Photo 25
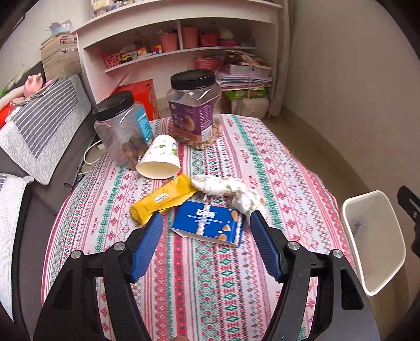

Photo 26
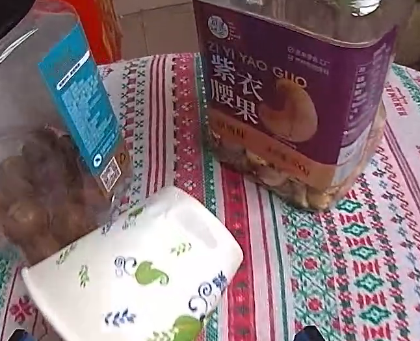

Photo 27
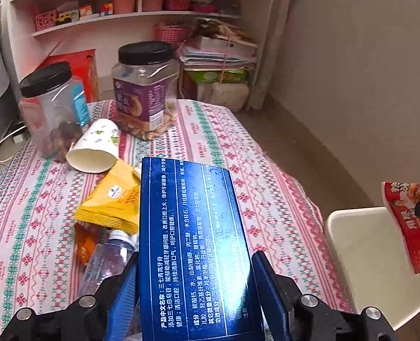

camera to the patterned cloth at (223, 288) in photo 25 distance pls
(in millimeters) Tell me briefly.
Roughly 179 millimetres from the viewpoint.
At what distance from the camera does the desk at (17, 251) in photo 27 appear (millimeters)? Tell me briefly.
Looks like 214 millimetres.
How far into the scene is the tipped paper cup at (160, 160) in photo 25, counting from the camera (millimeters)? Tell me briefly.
Approximately 285 millimetres.
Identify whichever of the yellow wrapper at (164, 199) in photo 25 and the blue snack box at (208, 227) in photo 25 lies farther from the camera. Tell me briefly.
My answer is the yellow wrapper.
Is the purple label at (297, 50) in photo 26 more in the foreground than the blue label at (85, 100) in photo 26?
Yes.
